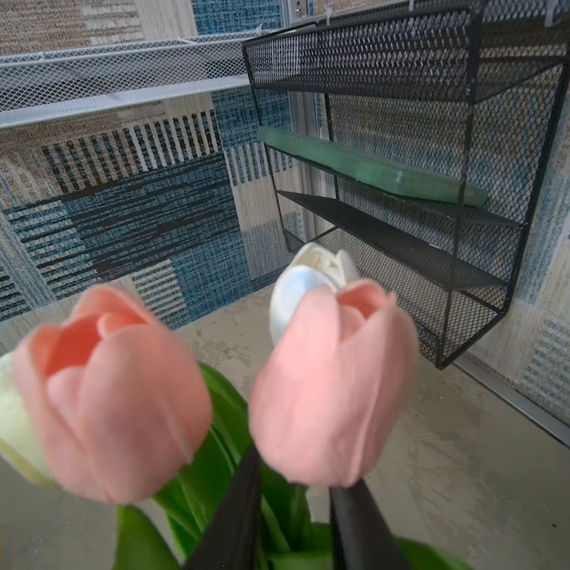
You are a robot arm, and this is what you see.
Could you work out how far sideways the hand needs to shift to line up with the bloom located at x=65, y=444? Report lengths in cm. Looks like 5.0 centimeters to the left.
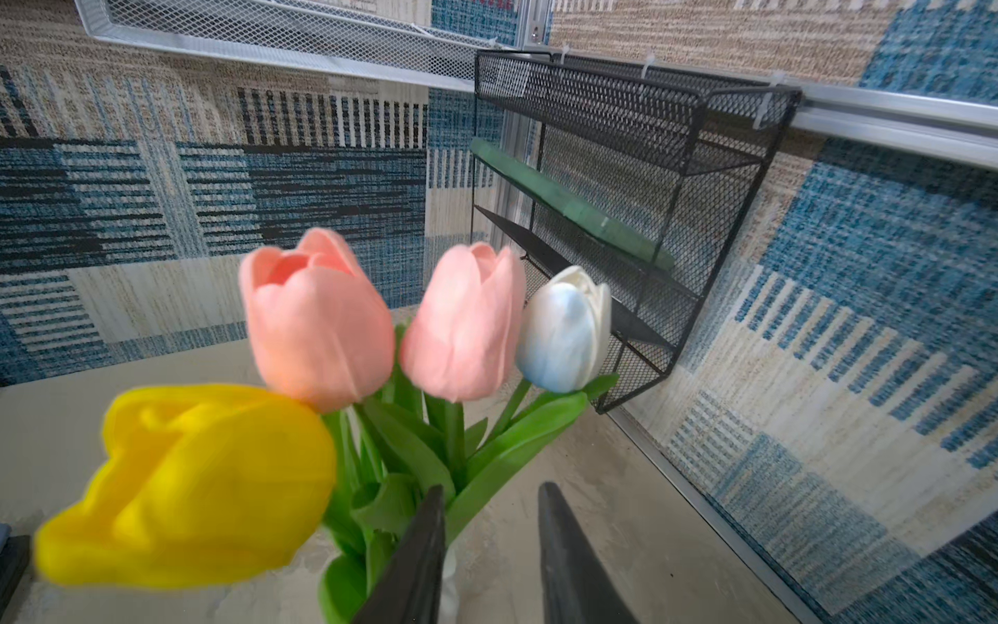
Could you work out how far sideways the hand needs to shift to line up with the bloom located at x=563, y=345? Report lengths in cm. Looks like 2.3 centimeters to the right.
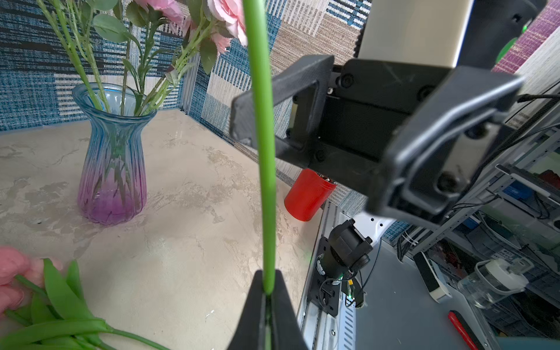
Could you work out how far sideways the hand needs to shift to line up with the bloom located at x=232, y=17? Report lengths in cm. Looks like 4.7 centimeters to the left.
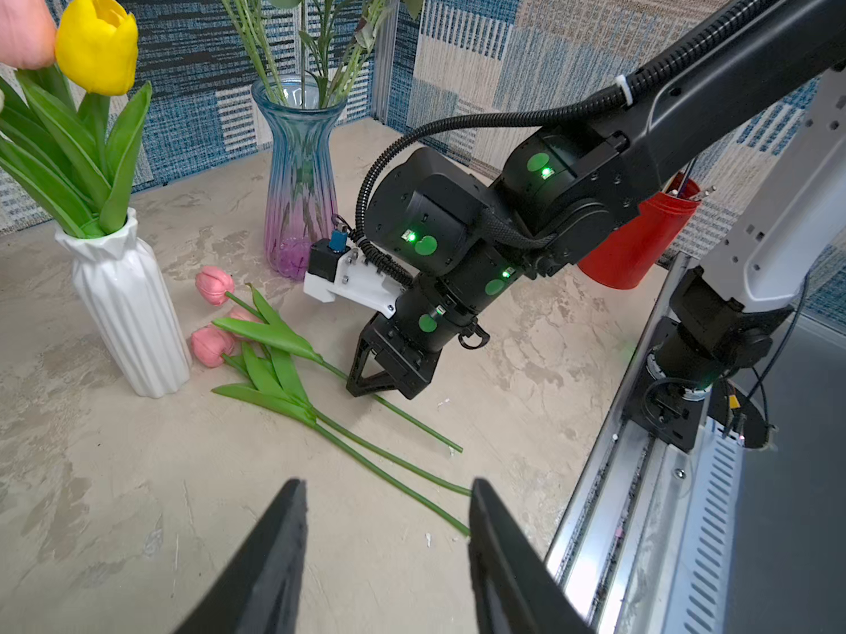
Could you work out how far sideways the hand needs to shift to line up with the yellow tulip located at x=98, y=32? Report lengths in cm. Looks like 14.1 centimeters to the left.
